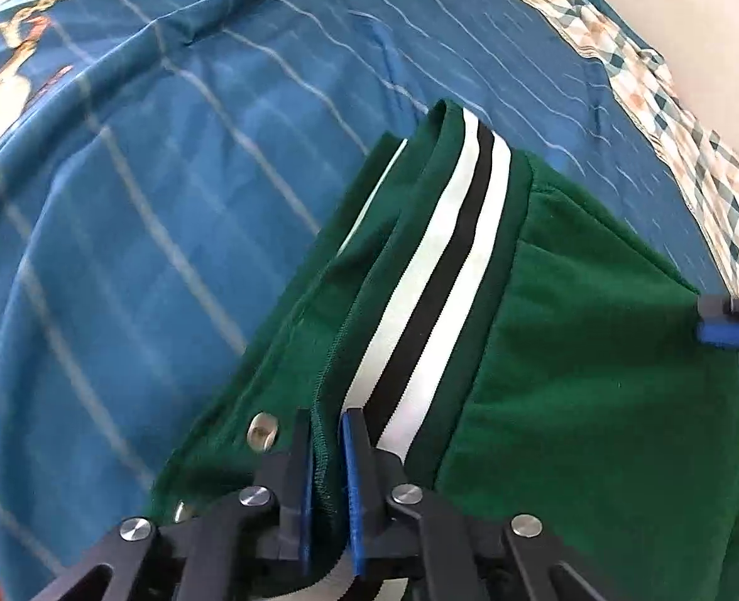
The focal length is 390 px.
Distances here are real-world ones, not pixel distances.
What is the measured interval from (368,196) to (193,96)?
134 millimetres

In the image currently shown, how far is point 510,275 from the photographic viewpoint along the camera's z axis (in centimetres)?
18.6

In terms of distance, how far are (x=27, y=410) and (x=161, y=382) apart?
7.2 centimetres

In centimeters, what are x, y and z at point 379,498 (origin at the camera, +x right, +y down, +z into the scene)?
(0.3, 4.4, 7.9)

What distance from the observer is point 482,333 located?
16.8 cm

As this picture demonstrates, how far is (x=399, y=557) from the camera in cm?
6.3

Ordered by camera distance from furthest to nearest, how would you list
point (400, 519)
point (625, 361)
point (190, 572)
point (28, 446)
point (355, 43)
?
point (355, 43)
point (625, 361)
point (28, 446)
point (400, 519)
point (190, 572)

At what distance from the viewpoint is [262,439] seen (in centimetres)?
12.6

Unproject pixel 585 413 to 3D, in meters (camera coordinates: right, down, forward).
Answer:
(0.113, 0.056, 0.171)

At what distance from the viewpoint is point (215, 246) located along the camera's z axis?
0.182m

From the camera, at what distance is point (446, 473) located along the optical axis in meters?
0.143

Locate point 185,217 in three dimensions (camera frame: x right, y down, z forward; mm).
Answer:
(-94, -45, 182)

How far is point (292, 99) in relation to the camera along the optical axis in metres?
0.230

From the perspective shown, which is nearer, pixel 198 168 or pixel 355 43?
pixel 198 168

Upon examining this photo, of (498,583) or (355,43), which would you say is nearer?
(498,583)

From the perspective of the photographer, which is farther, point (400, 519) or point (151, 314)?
point (151, 314)

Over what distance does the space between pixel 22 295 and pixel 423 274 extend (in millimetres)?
190

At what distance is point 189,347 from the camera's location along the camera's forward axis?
0.159 meters

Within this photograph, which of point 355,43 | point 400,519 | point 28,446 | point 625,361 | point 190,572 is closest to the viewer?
point 190,572

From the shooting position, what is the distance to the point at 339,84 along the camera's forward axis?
0.821 feet

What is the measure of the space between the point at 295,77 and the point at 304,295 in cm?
17.7

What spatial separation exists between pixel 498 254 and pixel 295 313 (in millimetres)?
104

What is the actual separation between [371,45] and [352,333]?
0.873ft
